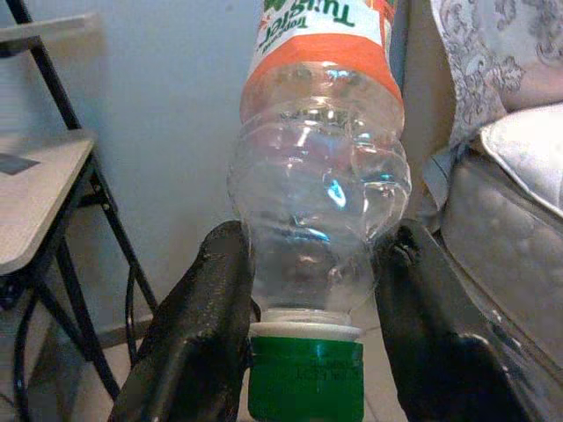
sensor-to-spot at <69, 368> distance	886mm
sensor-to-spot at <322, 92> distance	98mm
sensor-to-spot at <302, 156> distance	86mm
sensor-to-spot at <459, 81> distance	663mm
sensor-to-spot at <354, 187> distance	86mm
